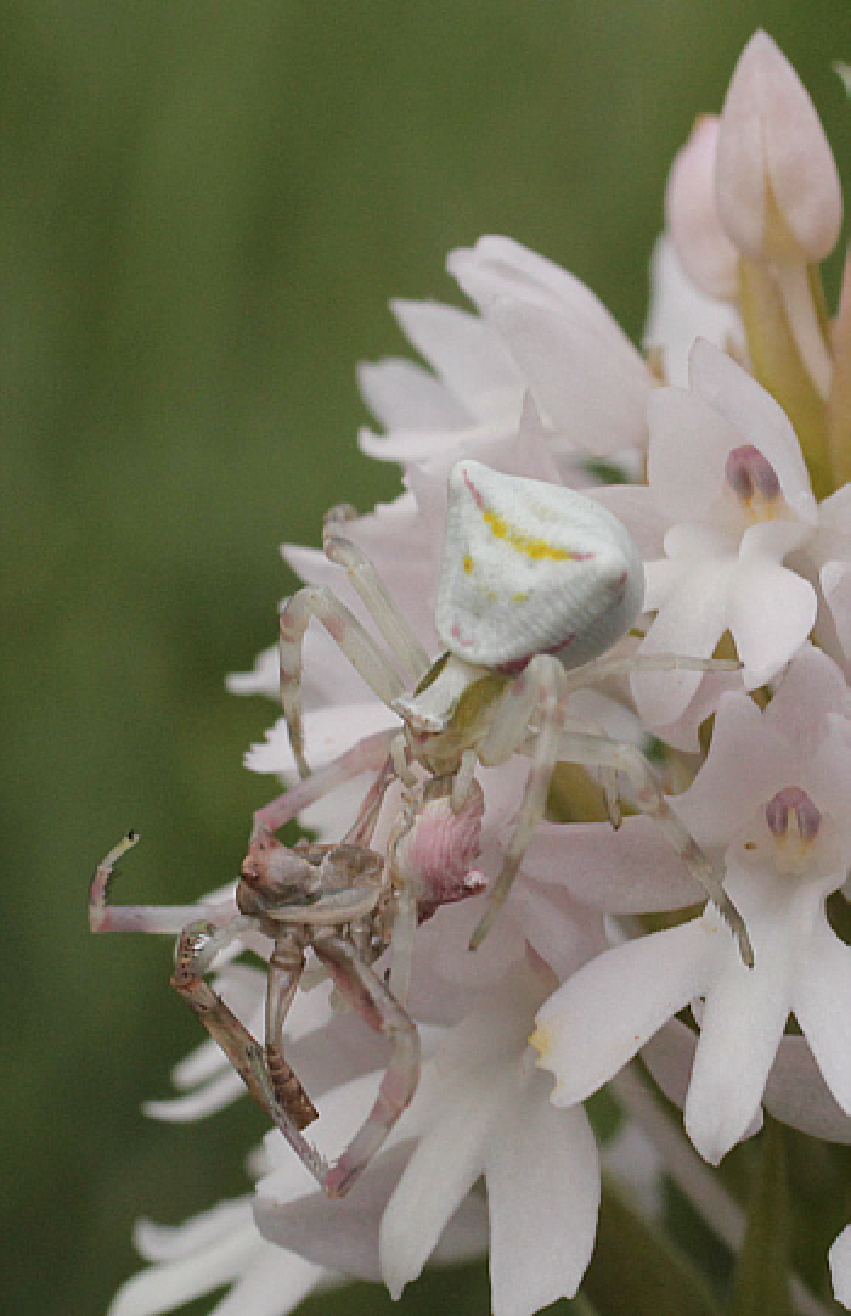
1. Say the depth of the flower bud at pixel [774, 164]. (in meters) Leave out the unit.
0.067
2. Judging from the image, how far is the pale pink petal at pixel [737, 1042] from the flower bud at pixel [774, 164]? (in meters) Leave out the unit.
0.024
3. How far into the scene is the pale pink petal at pixel [737, 1042], counting from the camera? (in meters) Leave out the unit.
0.055
4. Where along the depth axis is the white crab spider at pixel [504, 655], counting from the camera? (in meters) Leave out the unit.
0.060
5. does the camera sit more than 0.02 metres from the point at [830, 735]
Write 1 for yes and 0 for no.
1
6. What depth does the camera see the point at [592, 368] at? (in meters) Leave out the unit.
0.065
7. Let me check the distance from the point at [587, 806] to the white crab spider at pixel [504, 655]. (in meters) Leave out the unit.
0.006
